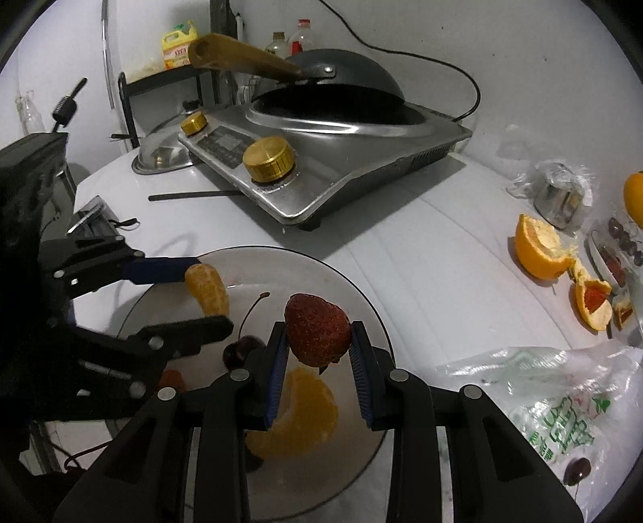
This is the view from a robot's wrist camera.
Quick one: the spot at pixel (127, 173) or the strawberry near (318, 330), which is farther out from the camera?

The spot at pixel (127, 173), I'd say.

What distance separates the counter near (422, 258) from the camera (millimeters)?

Somewhere near 227 mm.

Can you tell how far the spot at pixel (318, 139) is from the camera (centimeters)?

I'd estimate 22.5 cm.

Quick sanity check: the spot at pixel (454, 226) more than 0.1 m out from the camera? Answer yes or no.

yes

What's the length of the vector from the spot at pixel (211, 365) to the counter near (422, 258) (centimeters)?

About 20.6 cm, straight-line.

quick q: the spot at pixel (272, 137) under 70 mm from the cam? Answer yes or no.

no

